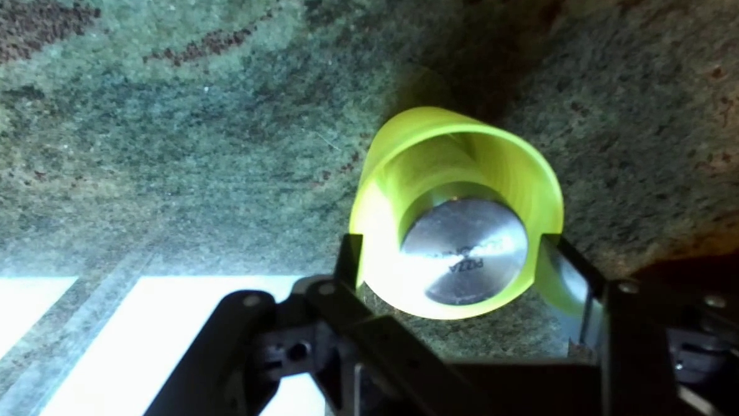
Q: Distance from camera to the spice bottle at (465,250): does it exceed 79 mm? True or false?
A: True.
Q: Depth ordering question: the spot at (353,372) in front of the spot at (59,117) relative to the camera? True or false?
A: True.
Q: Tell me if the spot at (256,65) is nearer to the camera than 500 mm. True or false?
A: True.
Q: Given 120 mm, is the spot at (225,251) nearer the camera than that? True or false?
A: False.
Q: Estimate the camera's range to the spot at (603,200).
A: 255 mm.
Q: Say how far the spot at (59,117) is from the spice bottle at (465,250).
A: 203 mm.
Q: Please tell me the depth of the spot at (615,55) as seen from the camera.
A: 223 mm.
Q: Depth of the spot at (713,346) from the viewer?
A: 111 mm.
